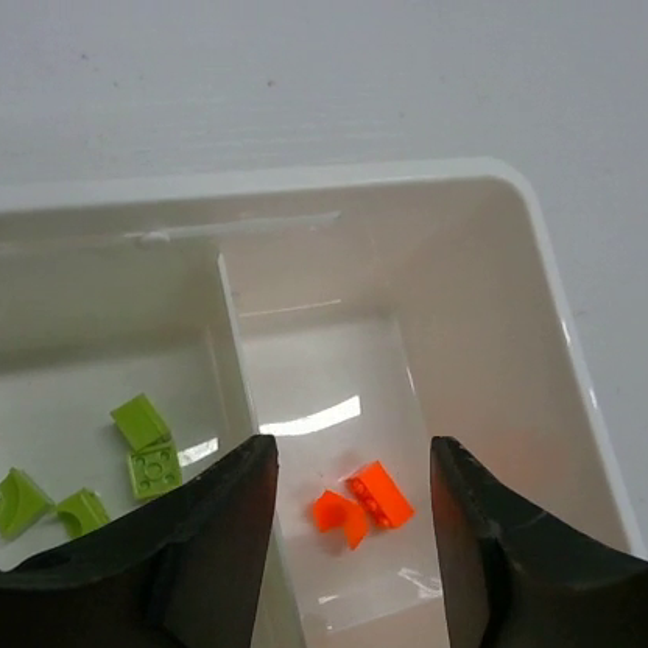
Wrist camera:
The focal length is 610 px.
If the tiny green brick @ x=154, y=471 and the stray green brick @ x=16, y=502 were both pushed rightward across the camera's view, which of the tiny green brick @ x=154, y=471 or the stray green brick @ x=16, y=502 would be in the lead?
The tiny green brick

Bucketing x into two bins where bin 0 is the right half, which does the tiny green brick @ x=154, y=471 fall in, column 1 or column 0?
Column 1

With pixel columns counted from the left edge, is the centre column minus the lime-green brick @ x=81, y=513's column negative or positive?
Positive

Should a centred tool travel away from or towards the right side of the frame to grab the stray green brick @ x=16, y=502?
Away from

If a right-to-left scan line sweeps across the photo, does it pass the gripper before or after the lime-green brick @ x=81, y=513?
Before

